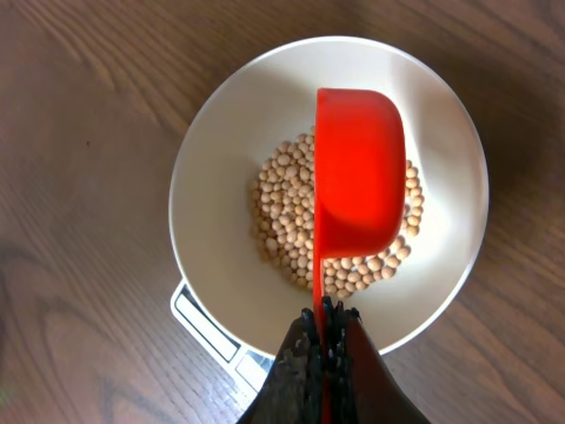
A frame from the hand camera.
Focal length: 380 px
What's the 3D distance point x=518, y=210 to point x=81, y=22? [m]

0.467 m

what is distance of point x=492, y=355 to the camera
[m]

0.237 m

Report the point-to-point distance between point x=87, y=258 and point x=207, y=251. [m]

0.208 m

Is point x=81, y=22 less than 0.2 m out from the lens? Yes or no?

no

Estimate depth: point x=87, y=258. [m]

0.384 m

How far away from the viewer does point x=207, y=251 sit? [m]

0.233 m

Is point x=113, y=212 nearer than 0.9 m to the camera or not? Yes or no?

yes

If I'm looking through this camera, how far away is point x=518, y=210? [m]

0.241 m

